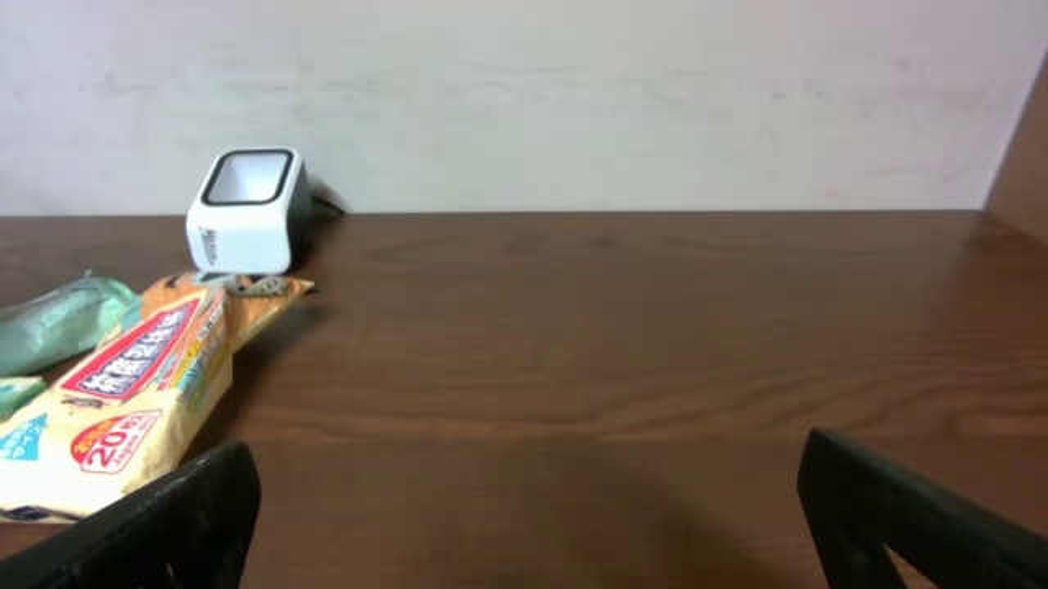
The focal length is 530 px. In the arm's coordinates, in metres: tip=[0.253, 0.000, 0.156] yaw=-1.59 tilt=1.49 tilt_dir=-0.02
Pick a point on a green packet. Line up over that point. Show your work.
Green packet: at (53, 328)
Where the gripper would land: below the image
Error right in the image ≈ -0.332 m
Error up in the image ≈ 0.242 m
Image right, in the arm's axes = (cos(yaw), sin(yaw)) = (cos(-1.59), sin(-1.59)) = (-0.019, -1.000)
Image up, in the arm's axes = (-sin(yaw), cos(yaw)) = (1.000, -0.019)
Move = error right × image right + error up × image up = -0.332 × (-0.019, -1.000) + 0.242 × (1.000, -0.019) = (0.248, 0.327) m
Target = tip + move = (0.253, 0.000) + (0.248, 0.327) = (0.501, 0.327) m
Length of the move = √(0.248² + 0.327²) = 0.410 m
Lined up to begin with (within 0.02 m)? 0.410 ≥ 0.02, so no
